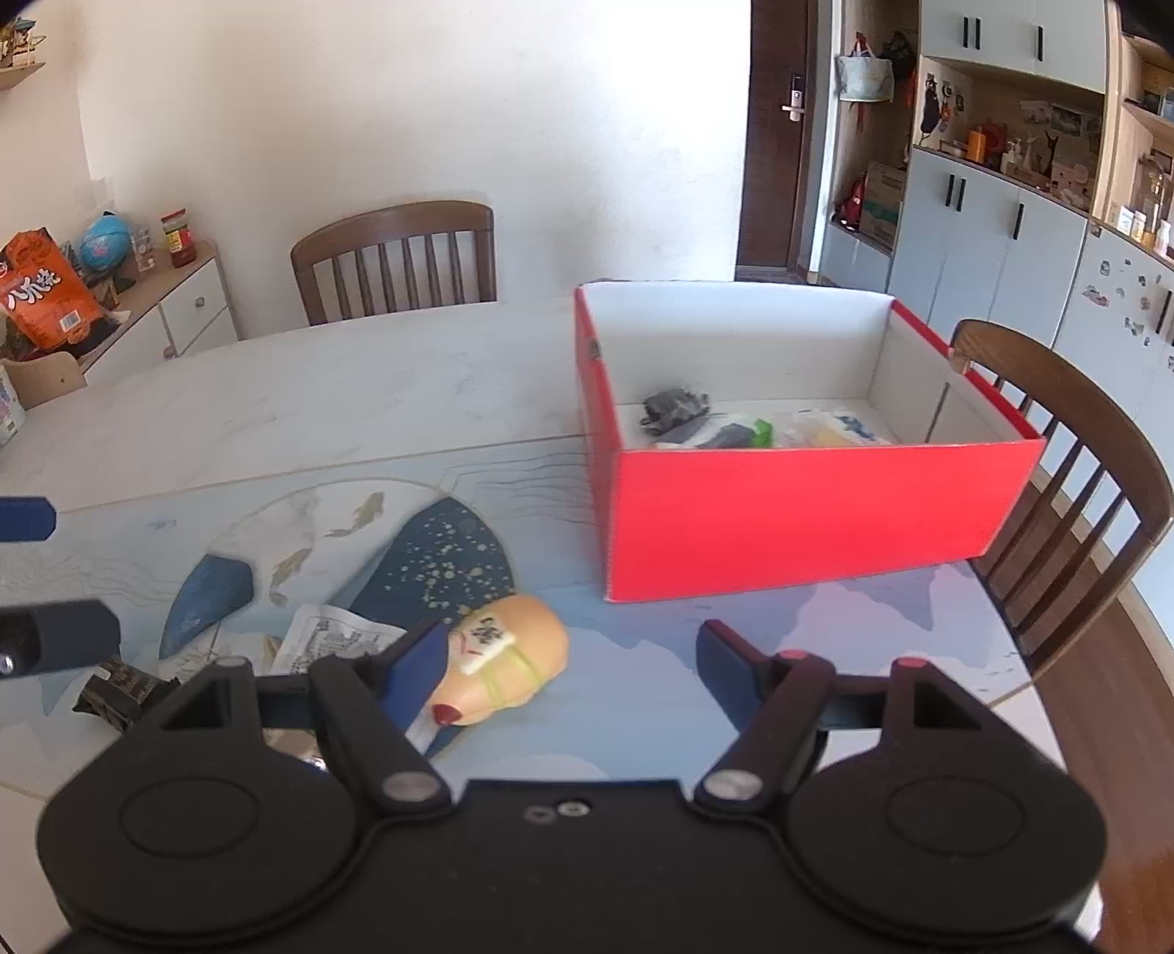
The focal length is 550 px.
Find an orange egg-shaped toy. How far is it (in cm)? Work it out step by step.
Position in the image: (507, 654)
Endpoints: (472, 611), (511, 708)
Apparent size = sqrt((511 - 472)^2 + (708 - 611)^2) = 105 px
Real size ≈ 4.8 cm
Distance from the camera = focal length * real size / apparent size = 550 * 4.8 / 105 = 25.1 cm
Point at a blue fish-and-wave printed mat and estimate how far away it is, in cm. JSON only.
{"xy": [844, 610], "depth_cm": 29.3}
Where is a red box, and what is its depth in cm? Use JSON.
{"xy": [808, 507], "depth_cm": 25.7}
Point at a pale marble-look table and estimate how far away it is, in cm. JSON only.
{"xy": [331, 397], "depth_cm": 47.9}
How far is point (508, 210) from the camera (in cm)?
110.5
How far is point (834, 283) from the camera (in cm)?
256.8
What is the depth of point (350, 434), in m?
0.43
